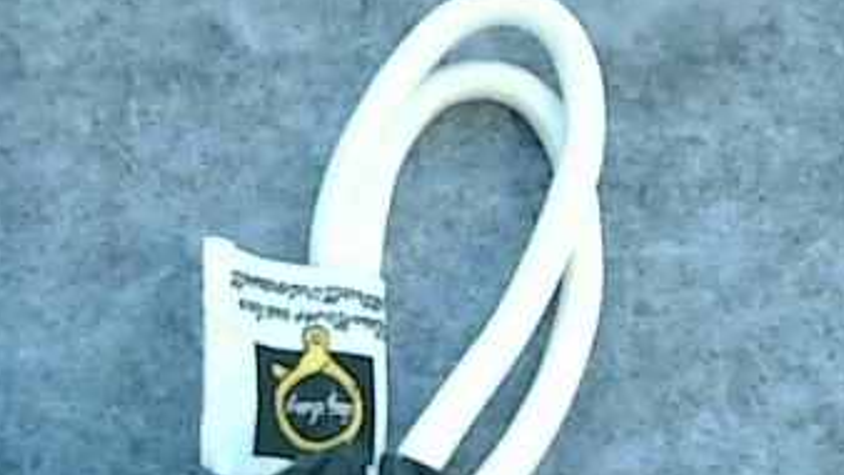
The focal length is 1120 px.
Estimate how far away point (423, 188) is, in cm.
16.2
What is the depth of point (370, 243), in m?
0.154
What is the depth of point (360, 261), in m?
0.152
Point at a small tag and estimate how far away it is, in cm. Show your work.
Location: (295, 333)
Edges: (207, 359), (386, 362)
Apparent size = √((386 - 207)² + (362 - 359)²) = 179 px
Real size ≈ 2.3 cm
Distance from the camera = focal length · real size / apparent size = 1120 · 2.3 / 179 = 14.4 cm
